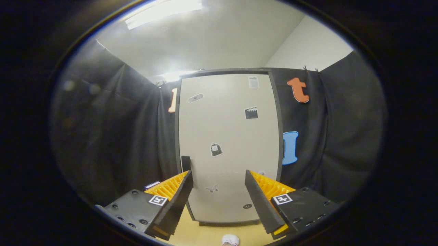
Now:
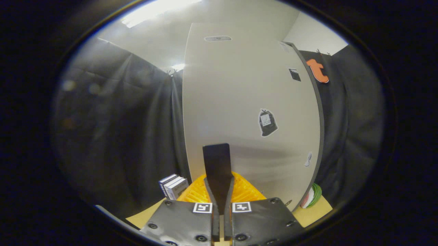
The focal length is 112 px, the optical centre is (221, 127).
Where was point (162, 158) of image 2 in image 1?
[146, 165]
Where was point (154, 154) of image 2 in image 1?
[140, 161]
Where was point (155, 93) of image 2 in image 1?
[143, 105]
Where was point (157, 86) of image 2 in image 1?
[145, 98]
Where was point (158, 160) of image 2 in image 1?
[144, 166]
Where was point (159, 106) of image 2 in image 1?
[146, 118]
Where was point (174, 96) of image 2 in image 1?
[159, 108]
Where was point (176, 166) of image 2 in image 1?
[160, 175]
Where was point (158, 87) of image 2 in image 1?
[147, 99]
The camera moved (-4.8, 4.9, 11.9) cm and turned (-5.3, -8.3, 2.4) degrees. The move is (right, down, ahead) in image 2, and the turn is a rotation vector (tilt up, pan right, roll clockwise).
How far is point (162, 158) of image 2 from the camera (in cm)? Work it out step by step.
Same point in image 1: (146, 165)
Lens distortion: too large to triangulate
Depth ≈ 81.6 cm
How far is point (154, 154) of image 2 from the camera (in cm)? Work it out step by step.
Same point in image 1: (140, 161)
Lens distortion: too large to triangulate
Depth ≈ 75.3 cm
